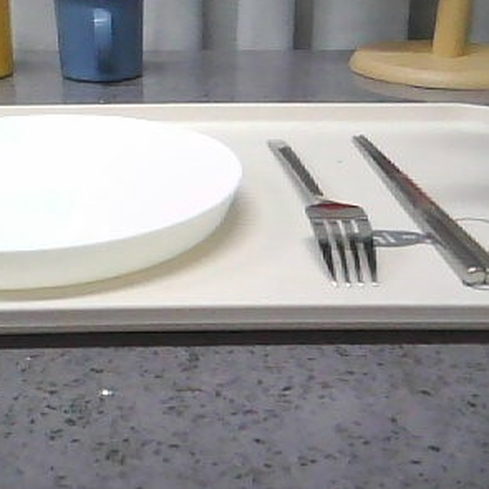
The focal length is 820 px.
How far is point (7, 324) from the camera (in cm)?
26.0
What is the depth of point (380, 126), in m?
0.499
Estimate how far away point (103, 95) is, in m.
0.637
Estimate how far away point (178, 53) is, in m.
0.772
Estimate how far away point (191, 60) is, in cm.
77.8
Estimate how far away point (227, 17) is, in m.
0.815
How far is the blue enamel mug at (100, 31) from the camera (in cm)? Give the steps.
Edge pixels: (58, 31), (141, 31)
Physical size ≈ 6.4 cm
Size in pixels = 141 − 58 = 83 px
Distance = focal length × physical size / size in pixels = 820 × 6.4 / 83 = 63.2 cm
